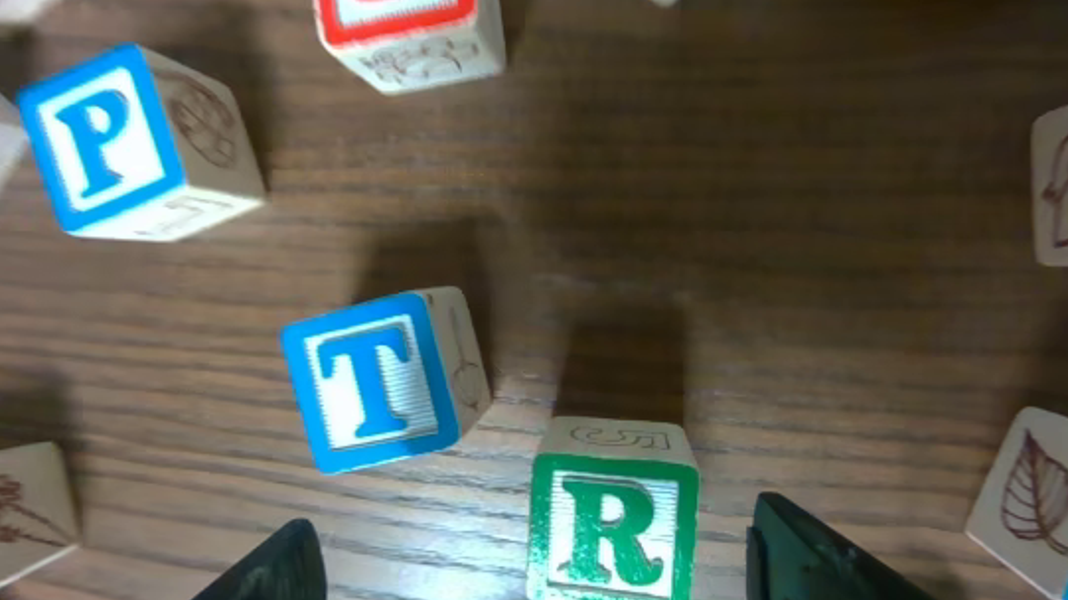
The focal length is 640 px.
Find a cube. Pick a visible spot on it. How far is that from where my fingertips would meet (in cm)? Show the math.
Where the fingertips would meet: pixel (517, 565), depth ≈ 9.5 cm
Cube: pixel (145, 158), depth ≈ 12.4 cm
Forward = object depth − fingertip depth = 12.4 − 9.5 = 2.9 cm
Right of the fingertips ≈ -7.3 cm
Down from the fingertips ≈ -6.8 cm
Total distance = √(forward² + right² + down²) = √(2.9² + (-7.3)² + (-6.8)²) = 10.4 cm
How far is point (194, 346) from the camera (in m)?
0.159
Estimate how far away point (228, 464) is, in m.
0.161
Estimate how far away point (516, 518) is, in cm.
15.0
